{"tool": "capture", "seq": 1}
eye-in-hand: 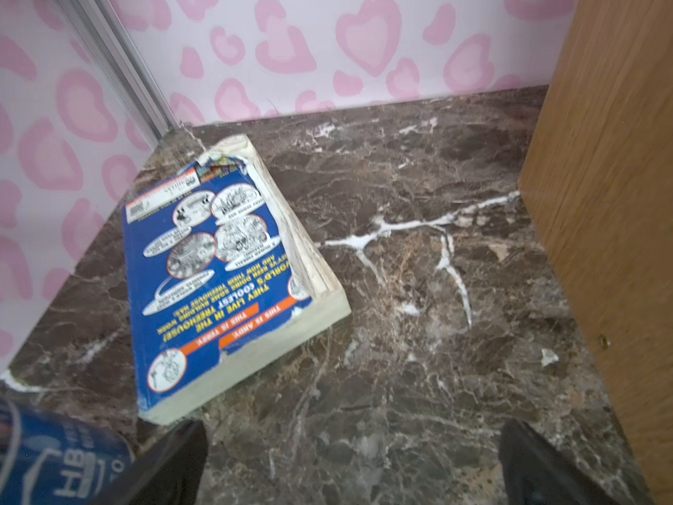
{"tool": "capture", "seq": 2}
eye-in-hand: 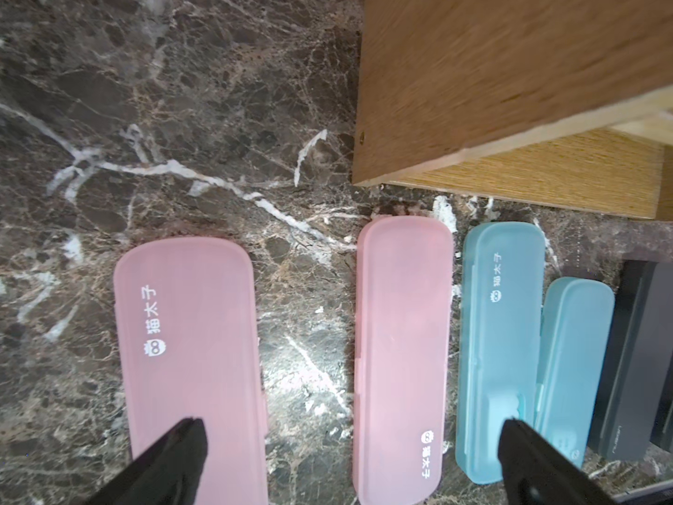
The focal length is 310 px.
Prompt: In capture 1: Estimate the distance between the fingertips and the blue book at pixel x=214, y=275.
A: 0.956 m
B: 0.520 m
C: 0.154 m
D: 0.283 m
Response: C

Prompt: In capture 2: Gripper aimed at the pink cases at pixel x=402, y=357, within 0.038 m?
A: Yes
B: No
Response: B

